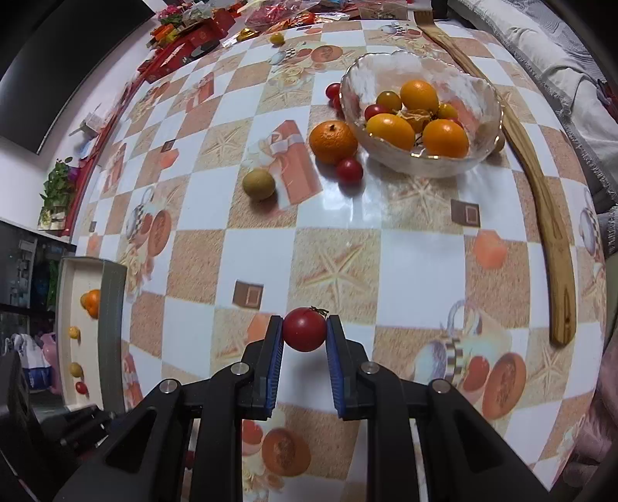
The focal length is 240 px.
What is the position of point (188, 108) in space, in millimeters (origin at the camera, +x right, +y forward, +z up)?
(-172, 271, 233)

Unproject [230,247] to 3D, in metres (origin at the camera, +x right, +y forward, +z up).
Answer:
(-0.061, 0.194, 0.014)

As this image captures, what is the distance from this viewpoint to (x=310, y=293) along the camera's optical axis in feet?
0.548

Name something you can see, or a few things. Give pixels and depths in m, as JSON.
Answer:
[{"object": "red cherry tomato", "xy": [304, 329], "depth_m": 0.110}, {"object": "checkered table", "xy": [421, 263], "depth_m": 0.149}]

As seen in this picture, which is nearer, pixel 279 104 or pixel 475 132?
pixel 475 132

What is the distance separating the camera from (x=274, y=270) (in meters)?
0.178

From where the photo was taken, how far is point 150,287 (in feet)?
0.708

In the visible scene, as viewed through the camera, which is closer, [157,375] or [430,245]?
[430,245]

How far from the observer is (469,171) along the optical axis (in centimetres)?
14.8

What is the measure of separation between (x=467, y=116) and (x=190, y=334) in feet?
1.044

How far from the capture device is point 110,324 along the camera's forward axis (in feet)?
0.681

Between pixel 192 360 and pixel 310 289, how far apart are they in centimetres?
12.7

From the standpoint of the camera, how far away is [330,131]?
15.6 cm

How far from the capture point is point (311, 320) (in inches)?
4.38

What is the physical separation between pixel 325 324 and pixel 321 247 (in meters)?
0.071

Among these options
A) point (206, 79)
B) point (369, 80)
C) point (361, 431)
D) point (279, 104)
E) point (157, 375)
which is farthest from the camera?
point (206, 79)

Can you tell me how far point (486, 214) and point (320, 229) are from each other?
13.3 cm

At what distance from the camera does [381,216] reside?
0.163m
